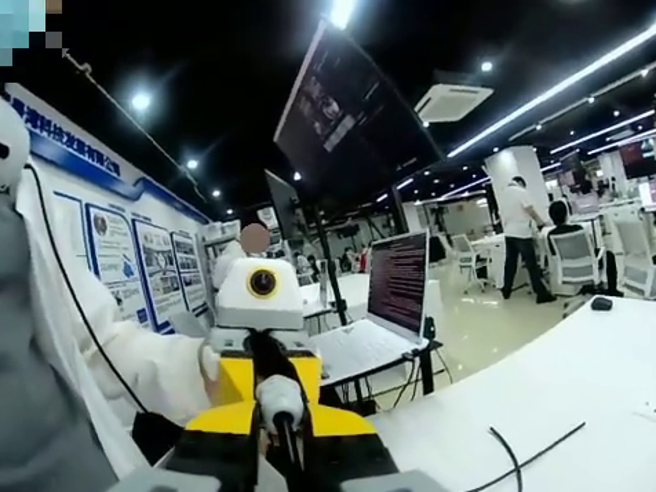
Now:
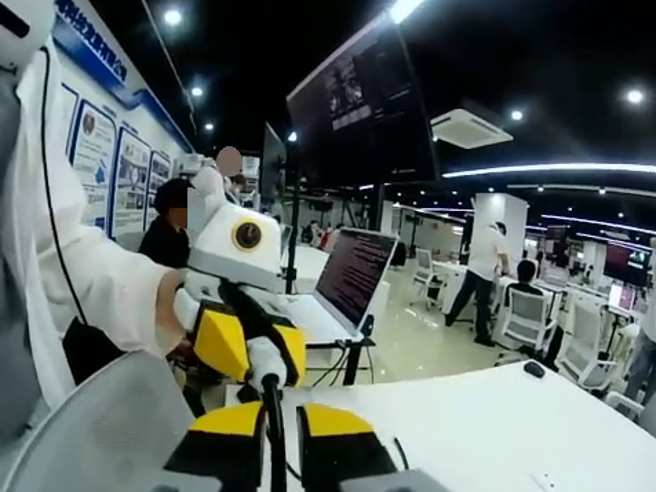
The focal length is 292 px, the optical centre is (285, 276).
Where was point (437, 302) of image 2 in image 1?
[489, 280]
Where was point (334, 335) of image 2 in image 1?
[399, 350]
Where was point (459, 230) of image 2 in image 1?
[483, 202]
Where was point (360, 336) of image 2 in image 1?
[425, 342]
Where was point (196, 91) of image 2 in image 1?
[191, 164]
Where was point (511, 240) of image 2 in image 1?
[533, 189]
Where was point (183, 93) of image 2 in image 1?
[180, 169]
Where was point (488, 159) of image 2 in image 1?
[481, 121]
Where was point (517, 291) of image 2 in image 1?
[558, 236]
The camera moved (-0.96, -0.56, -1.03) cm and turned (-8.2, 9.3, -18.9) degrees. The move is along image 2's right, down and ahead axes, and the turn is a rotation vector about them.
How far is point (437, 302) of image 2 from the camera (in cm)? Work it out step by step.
In image 1: (489, 280)
Lens distortion: too large to triangulate
Depth ~ 405.2 cm
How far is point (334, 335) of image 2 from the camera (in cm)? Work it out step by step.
In image 1: (399, 350)
Lens distortion: too large to triangulate
Depth ~ 65.5 cm
